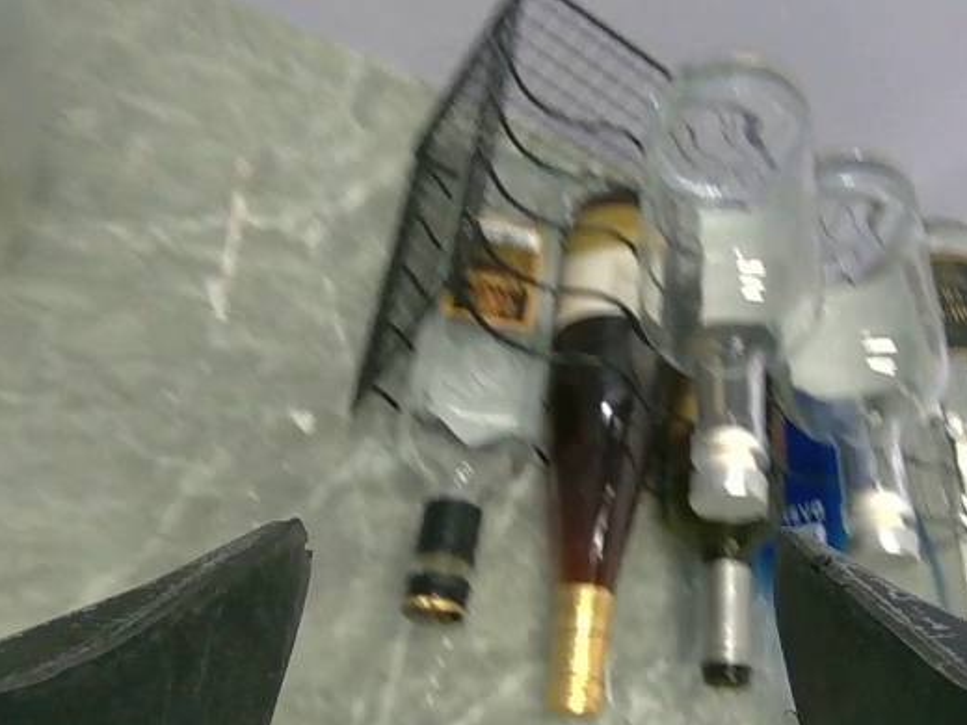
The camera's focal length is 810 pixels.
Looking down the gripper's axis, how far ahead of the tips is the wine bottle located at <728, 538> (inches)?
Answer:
7 in.
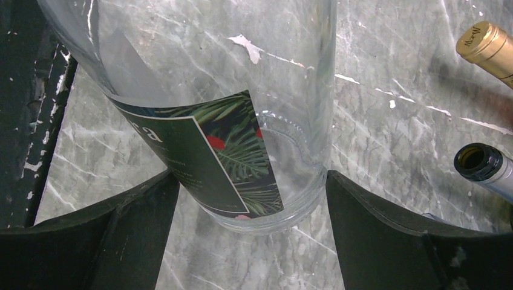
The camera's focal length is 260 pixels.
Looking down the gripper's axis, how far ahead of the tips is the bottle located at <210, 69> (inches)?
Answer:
3 in.
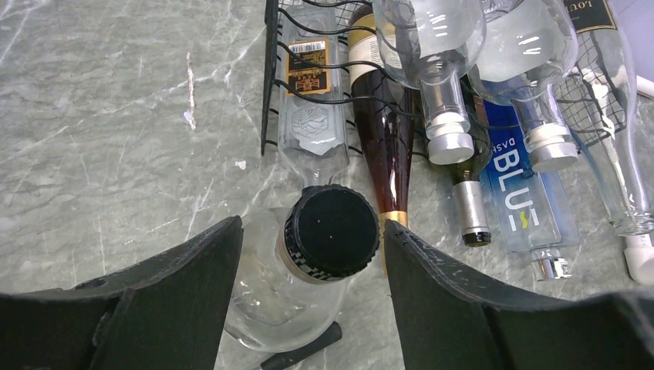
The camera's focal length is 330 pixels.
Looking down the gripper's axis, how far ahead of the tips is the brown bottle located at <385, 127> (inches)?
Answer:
8 in.
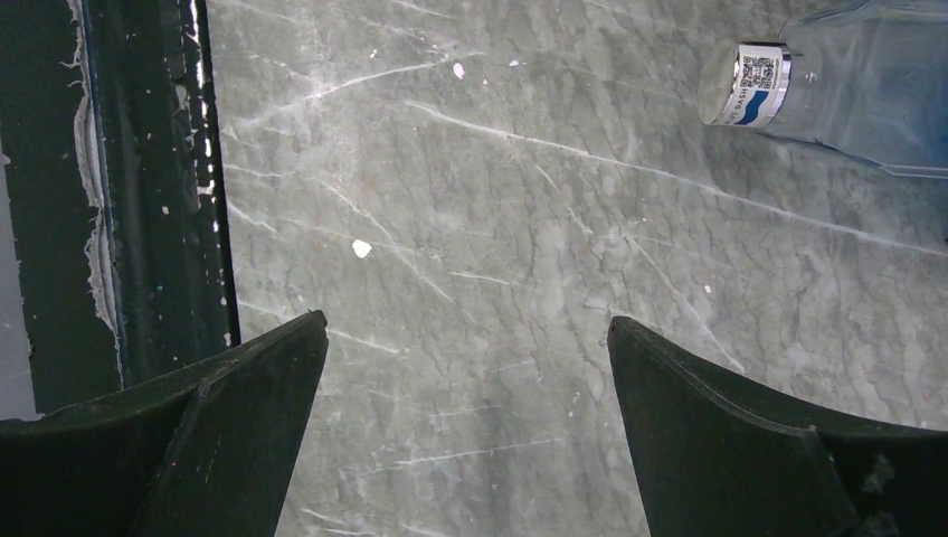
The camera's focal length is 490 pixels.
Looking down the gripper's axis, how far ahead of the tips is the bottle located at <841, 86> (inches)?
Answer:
3 in.
